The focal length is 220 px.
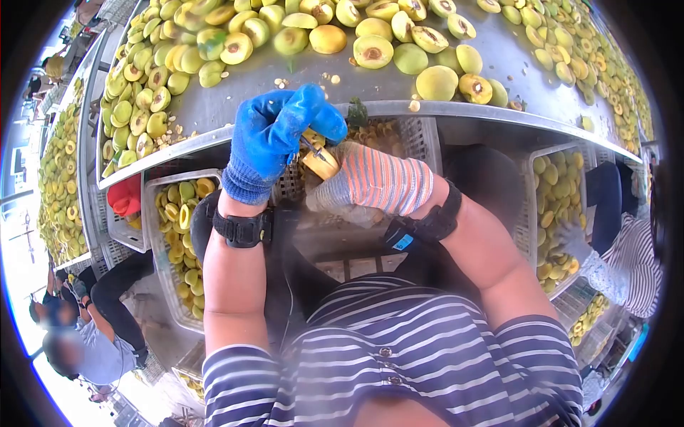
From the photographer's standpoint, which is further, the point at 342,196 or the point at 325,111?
the point at 342,196

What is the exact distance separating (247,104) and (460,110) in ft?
0.876

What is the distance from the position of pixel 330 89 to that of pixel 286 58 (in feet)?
0.338

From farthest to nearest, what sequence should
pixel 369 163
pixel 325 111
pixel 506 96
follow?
1. pixel 506 96
2. pixel 369 163
3. pixel 325 111

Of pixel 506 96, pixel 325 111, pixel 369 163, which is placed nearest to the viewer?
pixel 325 111

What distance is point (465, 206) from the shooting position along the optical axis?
21.5 centimetres

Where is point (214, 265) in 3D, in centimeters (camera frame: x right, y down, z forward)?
(-13.9, 5.8, 22.2)

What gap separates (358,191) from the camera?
0.200 m

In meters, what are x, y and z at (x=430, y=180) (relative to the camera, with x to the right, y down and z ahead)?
(0.096, -0.035, 0.203)

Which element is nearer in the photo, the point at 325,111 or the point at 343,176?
the point at 325,111

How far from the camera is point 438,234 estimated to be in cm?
22.9

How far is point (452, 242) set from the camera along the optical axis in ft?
0.746

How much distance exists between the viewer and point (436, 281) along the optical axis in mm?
336

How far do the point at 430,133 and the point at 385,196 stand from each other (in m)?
0.274

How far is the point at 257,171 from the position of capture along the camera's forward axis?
186 millimetres

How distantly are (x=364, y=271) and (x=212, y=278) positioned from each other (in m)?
0.610

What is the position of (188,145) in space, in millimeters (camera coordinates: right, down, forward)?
(-239, -115, 288)

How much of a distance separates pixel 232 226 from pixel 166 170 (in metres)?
0.592

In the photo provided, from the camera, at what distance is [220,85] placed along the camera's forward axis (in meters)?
0.314

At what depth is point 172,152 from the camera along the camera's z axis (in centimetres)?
28.9

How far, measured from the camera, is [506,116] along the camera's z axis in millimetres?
231

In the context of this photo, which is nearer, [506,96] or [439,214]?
[439,214]

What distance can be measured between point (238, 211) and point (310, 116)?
4.90 inches
